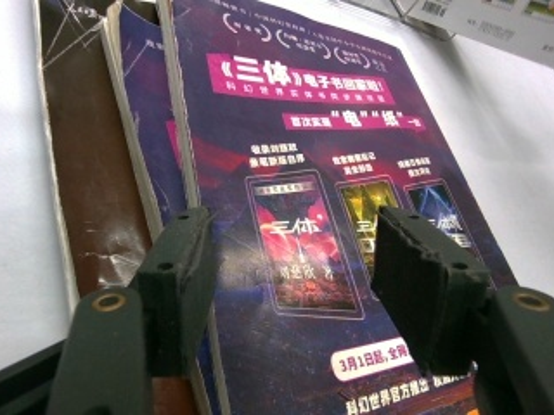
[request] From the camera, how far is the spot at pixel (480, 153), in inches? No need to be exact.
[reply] Roughly 13 inches.
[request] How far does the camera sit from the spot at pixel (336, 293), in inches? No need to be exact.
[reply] Roughly 6 inches.
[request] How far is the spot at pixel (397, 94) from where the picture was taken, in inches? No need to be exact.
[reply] Roughly 10 inches.
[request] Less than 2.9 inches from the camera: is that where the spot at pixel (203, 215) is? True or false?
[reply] False.
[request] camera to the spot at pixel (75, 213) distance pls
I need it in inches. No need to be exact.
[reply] Roughly 5 inches.
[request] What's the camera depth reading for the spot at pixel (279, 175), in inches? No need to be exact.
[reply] Roughly 7 inches.
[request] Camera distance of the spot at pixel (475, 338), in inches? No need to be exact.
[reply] Roughly 3 inches.
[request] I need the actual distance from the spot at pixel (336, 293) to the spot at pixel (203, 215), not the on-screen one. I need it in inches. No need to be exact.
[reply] Roughly 3 inches.
